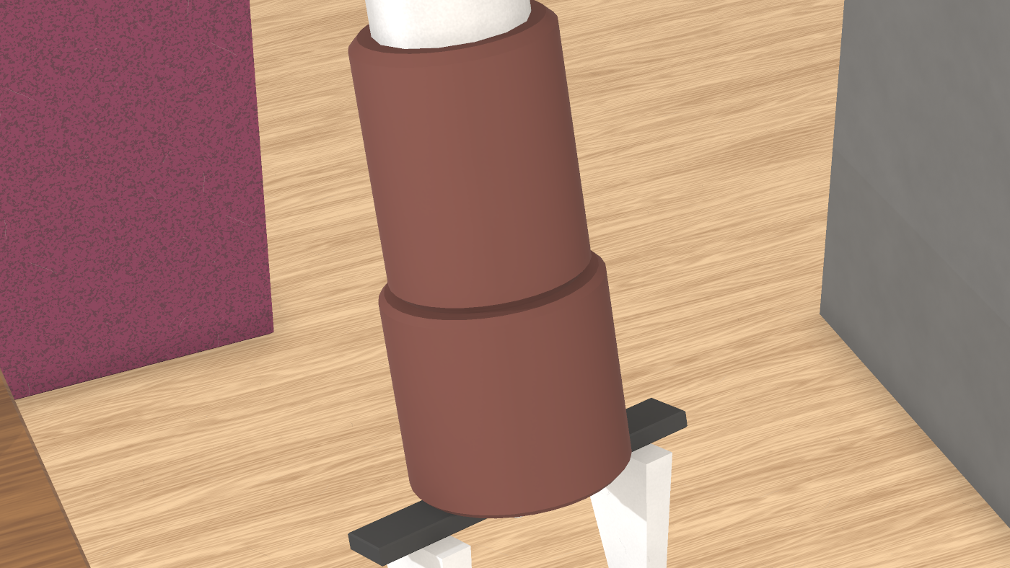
Input: How far off is point (925, 107) from whoever took this picture?
1: 144 centimetres 2: 235 centimetres
Output: 2
Input: Tell me the distance from the viewpoint to point (904, 33).
1: 235 centimetres 2: 83 centimetres 3: 140 centimetres 4: 394 centimetres
Output: 1
Input: What is the true 3D distance from point (662, 512) to point (904, 33)?
1: 159 centimetres 2: 82 centimetres
Output: 1
